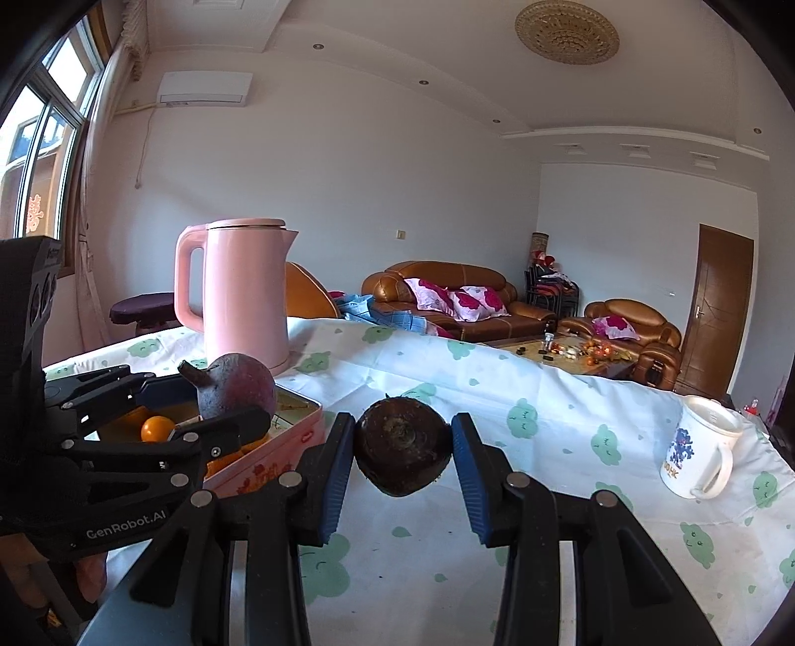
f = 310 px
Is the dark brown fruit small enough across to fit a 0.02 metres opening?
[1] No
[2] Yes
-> 1
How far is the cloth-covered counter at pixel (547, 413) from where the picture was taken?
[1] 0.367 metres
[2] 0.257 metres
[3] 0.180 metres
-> 1
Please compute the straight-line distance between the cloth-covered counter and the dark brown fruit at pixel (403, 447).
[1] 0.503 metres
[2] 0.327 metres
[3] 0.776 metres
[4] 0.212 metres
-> 2
